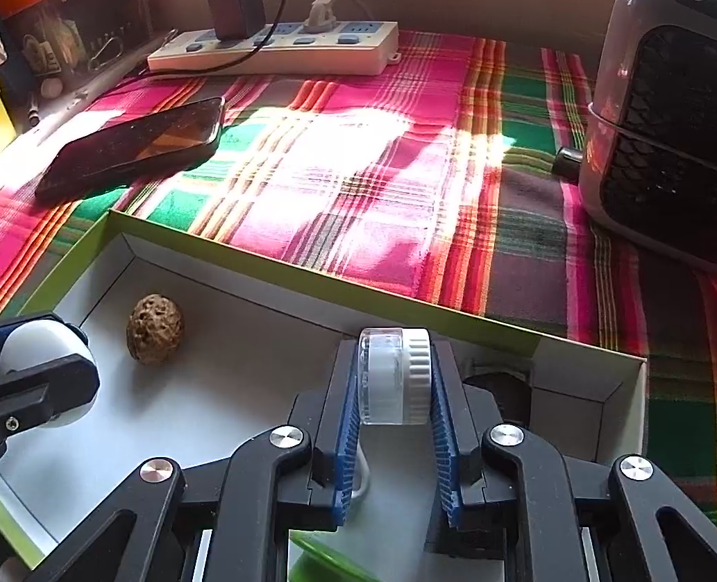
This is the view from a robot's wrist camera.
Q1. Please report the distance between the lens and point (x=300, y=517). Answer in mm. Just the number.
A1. 70

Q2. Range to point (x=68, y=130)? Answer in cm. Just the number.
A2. 33.6

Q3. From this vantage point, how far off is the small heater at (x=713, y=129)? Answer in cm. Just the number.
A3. 11.7

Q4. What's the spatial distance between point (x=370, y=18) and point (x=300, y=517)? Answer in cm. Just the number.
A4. 46.1

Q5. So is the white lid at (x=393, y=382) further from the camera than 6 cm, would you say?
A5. Yep

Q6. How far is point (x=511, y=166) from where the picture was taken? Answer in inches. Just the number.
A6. 9.1

